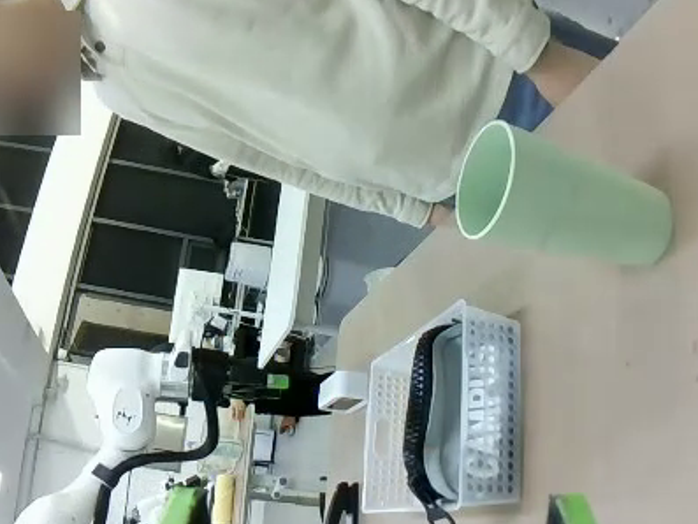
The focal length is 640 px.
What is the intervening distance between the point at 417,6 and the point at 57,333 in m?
5.264

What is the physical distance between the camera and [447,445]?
0.613m

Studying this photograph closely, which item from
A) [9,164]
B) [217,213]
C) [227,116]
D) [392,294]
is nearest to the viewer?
[227,116]

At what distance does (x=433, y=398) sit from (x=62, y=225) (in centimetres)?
524.8

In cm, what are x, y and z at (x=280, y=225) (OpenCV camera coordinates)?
(-28.1, -14.9, 259.7)

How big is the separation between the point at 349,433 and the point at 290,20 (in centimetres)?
76.7

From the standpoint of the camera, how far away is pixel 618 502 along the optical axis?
1.477ft

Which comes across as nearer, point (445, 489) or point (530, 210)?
point (530, 210)

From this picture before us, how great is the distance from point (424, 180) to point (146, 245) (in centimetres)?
548.1

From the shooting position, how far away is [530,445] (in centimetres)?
59.1

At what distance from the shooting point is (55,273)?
5.138 meters

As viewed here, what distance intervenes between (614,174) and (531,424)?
0.894 feet

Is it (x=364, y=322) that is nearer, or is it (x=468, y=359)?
(x=468, y=359)

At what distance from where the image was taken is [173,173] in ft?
19.479

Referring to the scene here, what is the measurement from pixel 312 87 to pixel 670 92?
1.400 feet

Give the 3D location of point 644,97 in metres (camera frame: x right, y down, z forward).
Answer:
(0.263, -0.150, 0.515)

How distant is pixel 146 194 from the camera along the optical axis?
232.11 inches

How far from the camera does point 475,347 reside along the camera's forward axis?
24.67 inches

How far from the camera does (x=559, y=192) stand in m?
0.422

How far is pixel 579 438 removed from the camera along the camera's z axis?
20.53 inches

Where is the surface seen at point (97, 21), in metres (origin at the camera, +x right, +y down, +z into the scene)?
(-0.316, -0.309, 0.728)

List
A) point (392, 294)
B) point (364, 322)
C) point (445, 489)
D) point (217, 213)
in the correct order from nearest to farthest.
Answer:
point (445, 489) < point (392, 294) < point (364, 322) < point (217, 213)

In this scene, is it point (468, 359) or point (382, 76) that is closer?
point (468, 359)
